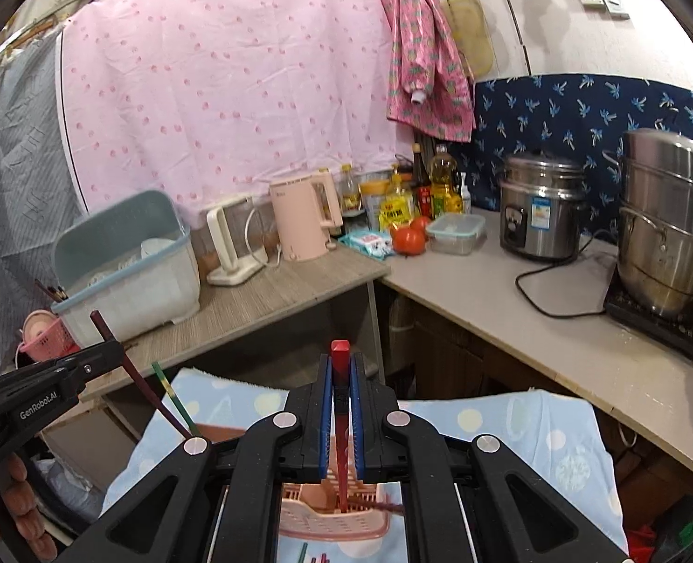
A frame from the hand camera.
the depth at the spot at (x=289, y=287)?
about 67.1cm

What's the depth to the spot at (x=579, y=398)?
about 28.8cm

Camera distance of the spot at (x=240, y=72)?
about 66.4cm

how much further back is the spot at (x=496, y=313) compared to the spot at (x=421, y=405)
about 13.3cm

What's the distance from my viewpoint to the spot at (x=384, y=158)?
about 103.9cm

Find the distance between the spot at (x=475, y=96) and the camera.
about 80.9cm

